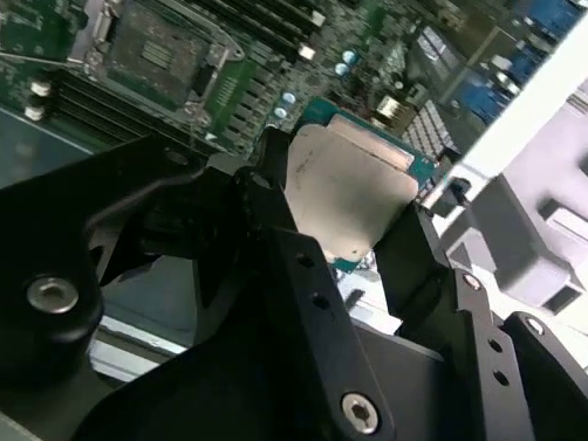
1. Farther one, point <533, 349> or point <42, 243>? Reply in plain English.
Comparing point <533, 349> with point <42, 243>, the object at greater depth is point <533, 349>.
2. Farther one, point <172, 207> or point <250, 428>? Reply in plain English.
Comparing point <172, 207> with point <250, 428>, the object at greater depth is point <172, 207>.
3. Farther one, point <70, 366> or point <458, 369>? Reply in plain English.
Comparing point <70, 366> with point <458, 369>, the object at greater depth is point <458, 369>.
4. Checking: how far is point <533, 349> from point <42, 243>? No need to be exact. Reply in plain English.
Measured point to point, point <533, 349> and point <42, 243> are 10 centimetres apart.
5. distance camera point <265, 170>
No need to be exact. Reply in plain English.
The z-distance from the camera to point <265, 170> is 13 centimetres.
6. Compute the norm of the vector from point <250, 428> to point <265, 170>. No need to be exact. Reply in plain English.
The real-world distance between point <250, 428> and point <265, 170> is approximately 7 centimetres.
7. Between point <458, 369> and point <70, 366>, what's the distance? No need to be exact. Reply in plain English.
The vector from point <458, 369> to point <70, 366> has a length of 7 centimetres.
